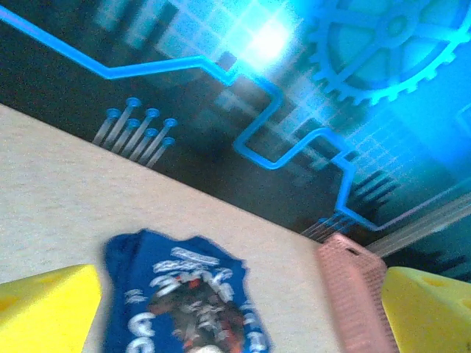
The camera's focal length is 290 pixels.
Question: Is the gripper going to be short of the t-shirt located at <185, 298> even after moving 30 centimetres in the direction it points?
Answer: no

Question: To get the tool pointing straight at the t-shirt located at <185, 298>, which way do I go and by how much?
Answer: 7.9 centimetres to the left; 27.5 centimetres down

